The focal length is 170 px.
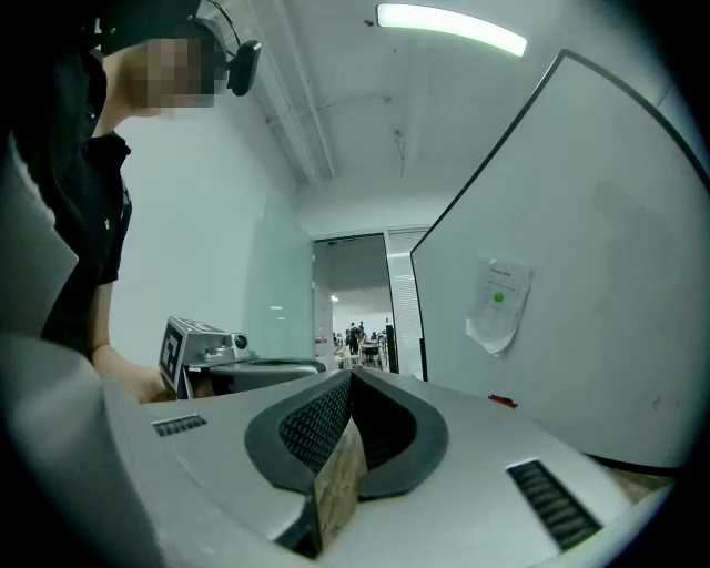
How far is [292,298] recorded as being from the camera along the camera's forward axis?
4.864ft

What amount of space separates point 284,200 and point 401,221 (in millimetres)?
1435

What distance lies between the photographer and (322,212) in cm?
208.6

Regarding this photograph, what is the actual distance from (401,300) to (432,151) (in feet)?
7.643

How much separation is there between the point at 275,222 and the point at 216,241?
1.823ft

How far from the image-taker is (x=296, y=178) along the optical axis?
7.264 ft

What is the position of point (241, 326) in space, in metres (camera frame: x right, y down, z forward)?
(-0.780, 0.306, 0.995)

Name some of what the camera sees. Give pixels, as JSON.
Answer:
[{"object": "whiteboard", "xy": [599, 279]}]

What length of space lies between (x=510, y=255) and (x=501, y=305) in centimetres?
15.2

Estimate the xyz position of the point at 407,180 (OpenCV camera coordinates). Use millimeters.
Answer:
(748, -1459, 2125)

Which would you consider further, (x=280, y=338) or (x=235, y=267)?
(x=280, y=338)

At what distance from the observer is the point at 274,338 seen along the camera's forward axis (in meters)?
1.186

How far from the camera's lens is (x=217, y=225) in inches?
35.81

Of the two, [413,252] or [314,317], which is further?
[314,317]

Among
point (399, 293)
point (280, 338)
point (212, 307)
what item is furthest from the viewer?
point (399, 293)

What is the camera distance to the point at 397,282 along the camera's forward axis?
1748mm

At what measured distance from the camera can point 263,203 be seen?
1.410 m

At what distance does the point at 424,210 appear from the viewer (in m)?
1.951
